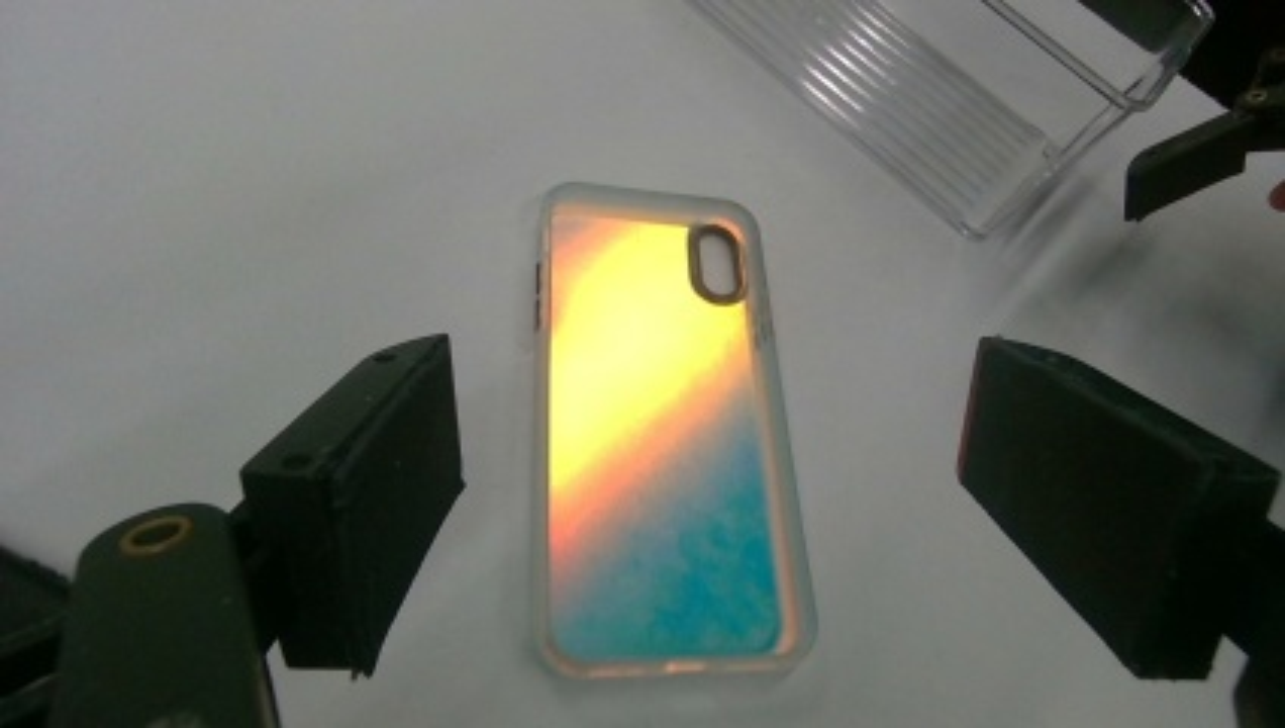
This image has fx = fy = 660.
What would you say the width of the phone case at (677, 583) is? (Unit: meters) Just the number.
0.075
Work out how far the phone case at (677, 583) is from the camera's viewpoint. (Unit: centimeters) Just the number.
17.6
